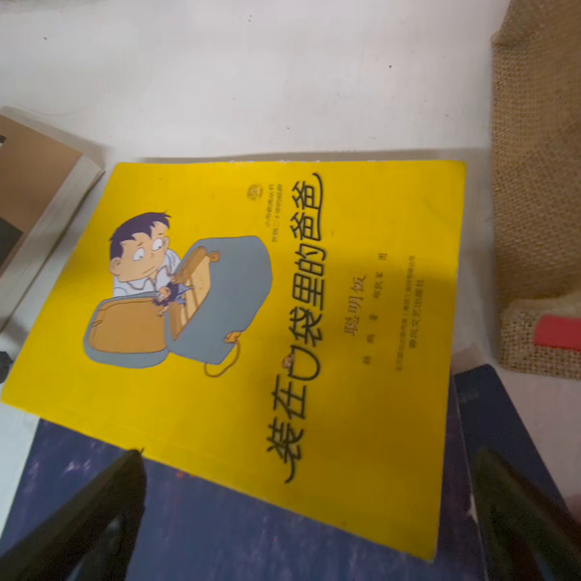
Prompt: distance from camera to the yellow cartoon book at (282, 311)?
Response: 15.1 centimetres.

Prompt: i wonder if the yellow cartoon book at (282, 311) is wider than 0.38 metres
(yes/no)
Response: No.

